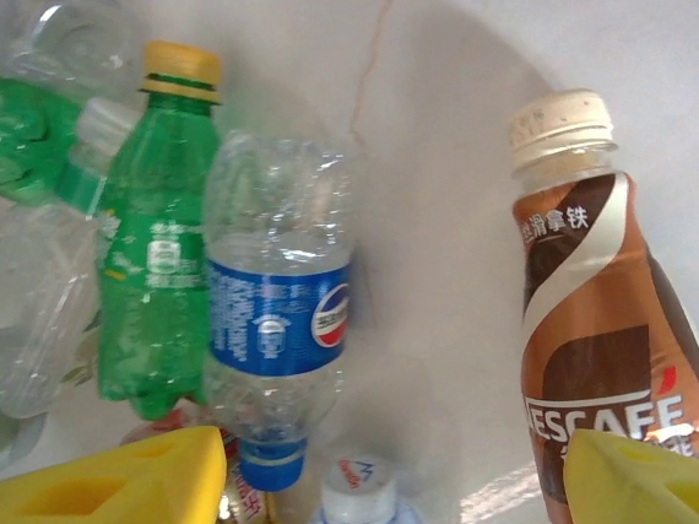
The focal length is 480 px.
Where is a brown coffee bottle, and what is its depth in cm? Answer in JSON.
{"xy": [600, 329], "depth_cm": 13.7}
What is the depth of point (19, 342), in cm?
23.1
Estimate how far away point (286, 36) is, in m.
0.209
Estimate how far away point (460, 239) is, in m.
0.195
